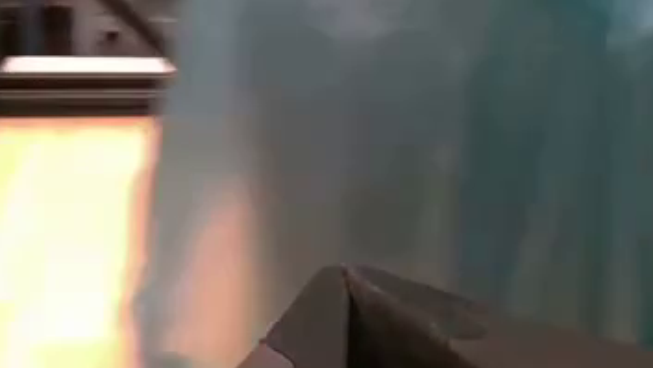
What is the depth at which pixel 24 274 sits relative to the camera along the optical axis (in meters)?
0.355

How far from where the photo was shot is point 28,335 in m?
0.313

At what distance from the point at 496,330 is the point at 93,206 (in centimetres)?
41.1

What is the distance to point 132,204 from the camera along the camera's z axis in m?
0.440

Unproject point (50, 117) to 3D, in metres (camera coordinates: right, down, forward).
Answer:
(-0.263, -0.063, 0.551)

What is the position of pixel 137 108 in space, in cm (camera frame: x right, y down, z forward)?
(-18.5, -7.4, 57.4)

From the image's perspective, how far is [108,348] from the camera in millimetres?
312

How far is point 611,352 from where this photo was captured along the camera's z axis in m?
0.060

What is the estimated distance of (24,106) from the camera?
1.787ft

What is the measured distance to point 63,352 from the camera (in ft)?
1.003

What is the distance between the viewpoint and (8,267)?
0.360 meters

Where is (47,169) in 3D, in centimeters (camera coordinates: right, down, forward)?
(-22.7, -1.2, 46.9)

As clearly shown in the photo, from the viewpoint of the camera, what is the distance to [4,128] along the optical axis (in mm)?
522
